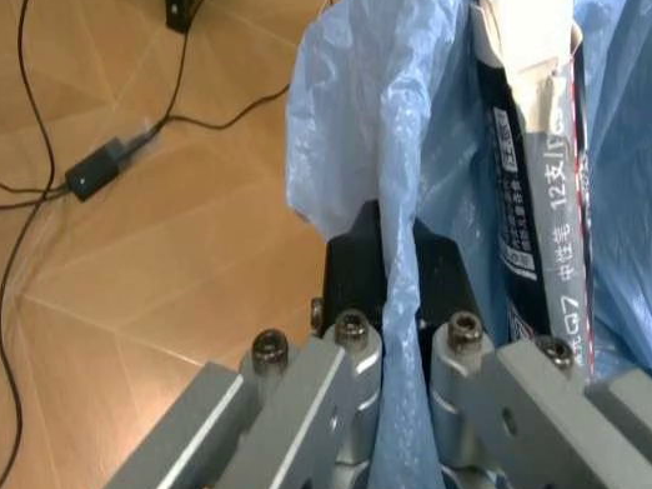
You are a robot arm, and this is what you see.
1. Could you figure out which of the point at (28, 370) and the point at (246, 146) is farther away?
The point at (246, 146).
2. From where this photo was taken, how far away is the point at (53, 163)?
91.4 centimeters.
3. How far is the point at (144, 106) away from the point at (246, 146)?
25.9 centimeters.
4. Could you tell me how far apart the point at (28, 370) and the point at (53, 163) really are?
34.2 centimeters.
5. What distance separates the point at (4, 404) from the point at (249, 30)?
90.1 centimeters.
